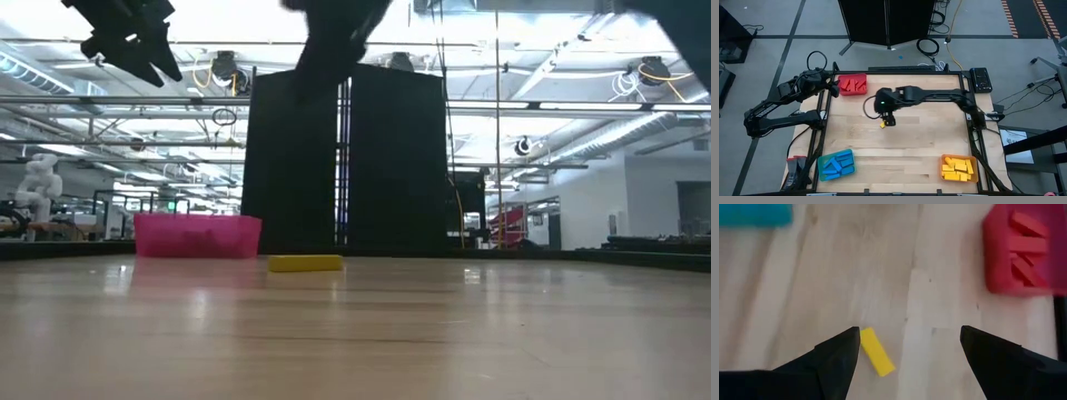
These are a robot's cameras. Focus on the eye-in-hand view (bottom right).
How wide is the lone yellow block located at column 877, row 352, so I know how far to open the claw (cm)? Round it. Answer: Around 3 cm.
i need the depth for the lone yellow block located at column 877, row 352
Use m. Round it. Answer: Around 0.26 m.
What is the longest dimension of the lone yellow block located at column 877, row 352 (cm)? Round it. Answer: Around 8 cm.
